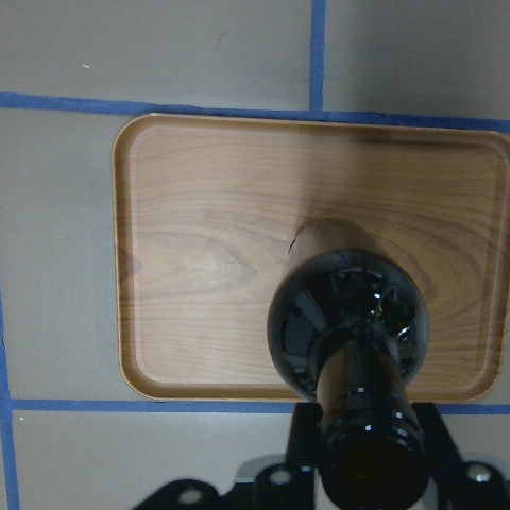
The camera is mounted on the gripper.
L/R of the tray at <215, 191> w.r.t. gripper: Left.
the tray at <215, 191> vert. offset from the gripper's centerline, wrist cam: 8.4 cm up.
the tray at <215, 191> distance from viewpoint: 37.2 cm.
